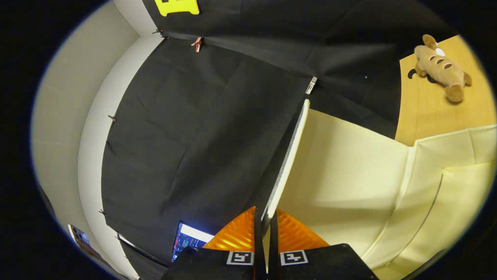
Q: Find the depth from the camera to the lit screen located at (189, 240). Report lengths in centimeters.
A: 63.8 cm
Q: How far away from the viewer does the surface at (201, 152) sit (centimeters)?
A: 82.4 cm
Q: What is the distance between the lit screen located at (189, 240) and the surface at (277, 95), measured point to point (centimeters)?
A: 98.7 cm
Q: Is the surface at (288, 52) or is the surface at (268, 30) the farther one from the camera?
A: The surface at (288, 52)
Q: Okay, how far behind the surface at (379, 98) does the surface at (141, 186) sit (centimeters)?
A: 23.2 cm
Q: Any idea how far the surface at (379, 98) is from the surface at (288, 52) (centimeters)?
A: 55.6 cm
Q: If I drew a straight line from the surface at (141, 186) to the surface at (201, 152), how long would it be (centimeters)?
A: 52.0 cm
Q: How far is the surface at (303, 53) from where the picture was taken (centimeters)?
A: 67.2 cm
